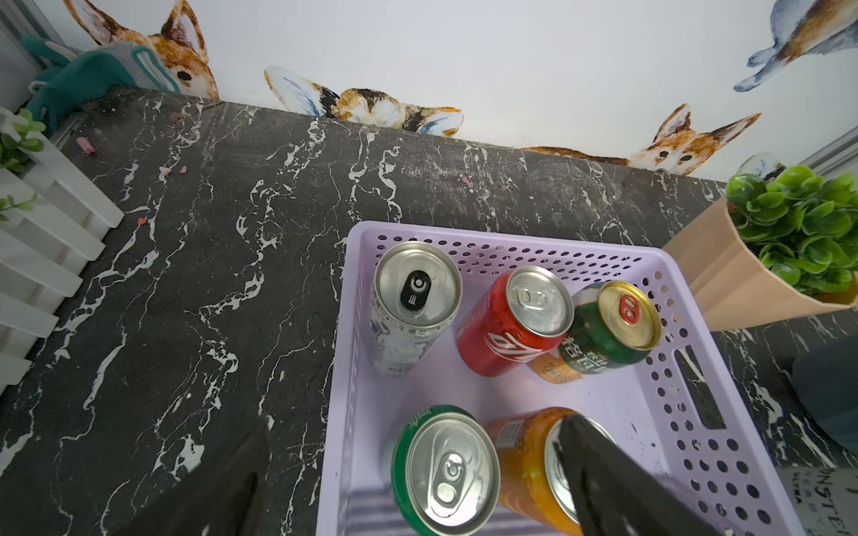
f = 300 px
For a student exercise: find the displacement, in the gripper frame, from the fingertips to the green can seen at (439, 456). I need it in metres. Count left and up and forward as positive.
(-0.011, -0.081, 0.043)

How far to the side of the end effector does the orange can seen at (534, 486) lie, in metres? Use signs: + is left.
-0.069

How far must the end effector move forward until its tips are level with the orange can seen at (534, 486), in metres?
0.041

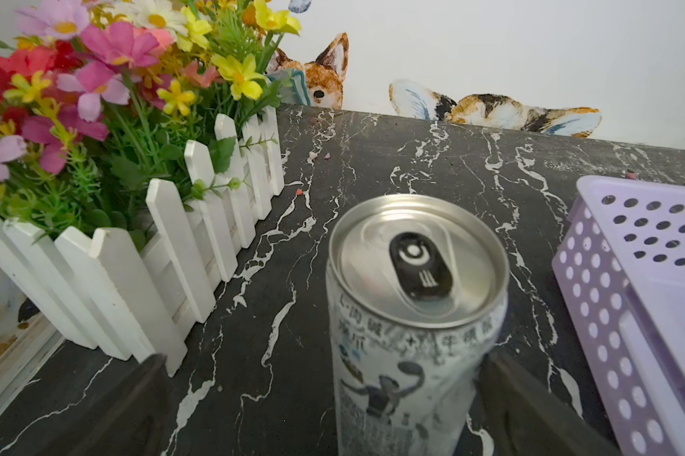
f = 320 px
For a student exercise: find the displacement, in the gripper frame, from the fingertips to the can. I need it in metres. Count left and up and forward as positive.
(-0.023, 0.017, -0.009)

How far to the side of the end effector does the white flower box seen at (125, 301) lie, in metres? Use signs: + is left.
0.103

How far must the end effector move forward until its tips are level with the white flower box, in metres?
0.059

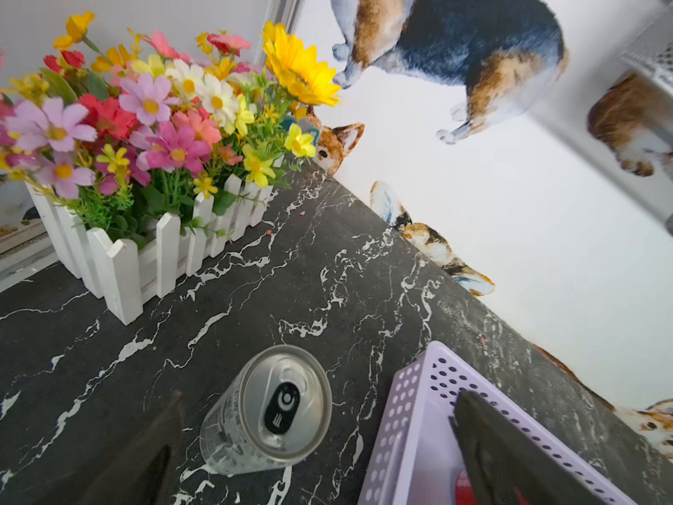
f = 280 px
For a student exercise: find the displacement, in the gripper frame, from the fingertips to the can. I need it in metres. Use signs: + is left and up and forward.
(0.029, -0.053, 0.028)

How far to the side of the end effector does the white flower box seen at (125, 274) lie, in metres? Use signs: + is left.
0.148

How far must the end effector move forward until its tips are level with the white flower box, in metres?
0.118

